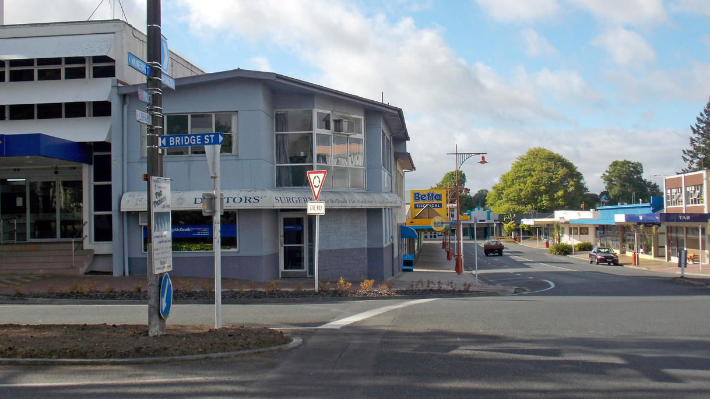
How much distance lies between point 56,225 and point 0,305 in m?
8.13

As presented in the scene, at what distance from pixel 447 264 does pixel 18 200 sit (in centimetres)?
2492

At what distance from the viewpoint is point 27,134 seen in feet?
55.7

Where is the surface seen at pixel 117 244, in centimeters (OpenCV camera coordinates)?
(-774, 148, 1884)

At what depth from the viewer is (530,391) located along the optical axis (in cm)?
644

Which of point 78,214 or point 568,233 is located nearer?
point 78,214

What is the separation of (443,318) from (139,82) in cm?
1598

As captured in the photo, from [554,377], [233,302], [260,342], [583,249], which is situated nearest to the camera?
[554,377]

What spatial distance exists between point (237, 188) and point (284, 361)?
37.8 feet

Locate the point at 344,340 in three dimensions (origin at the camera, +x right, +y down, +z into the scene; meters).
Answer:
(-0.16, 2.25, 9.26)

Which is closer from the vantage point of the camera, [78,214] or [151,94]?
[151,94]

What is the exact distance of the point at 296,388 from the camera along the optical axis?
6.51 meters

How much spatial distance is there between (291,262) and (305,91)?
582 centimetres

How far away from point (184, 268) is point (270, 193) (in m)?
3.87

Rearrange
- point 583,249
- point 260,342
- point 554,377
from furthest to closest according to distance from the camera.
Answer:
point 583,249, point 260,342, point 554,377

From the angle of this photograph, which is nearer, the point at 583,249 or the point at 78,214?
the point at 78,214

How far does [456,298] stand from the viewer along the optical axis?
1583cm

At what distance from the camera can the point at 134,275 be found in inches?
750

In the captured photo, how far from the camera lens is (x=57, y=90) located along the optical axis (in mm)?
20130

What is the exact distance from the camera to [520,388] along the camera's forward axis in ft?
21.5

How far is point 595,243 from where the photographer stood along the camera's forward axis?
208 feet

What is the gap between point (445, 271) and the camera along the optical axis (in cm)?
3058

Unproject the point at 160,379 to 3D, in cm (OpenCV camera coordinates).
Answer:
(-230, 212, 684)
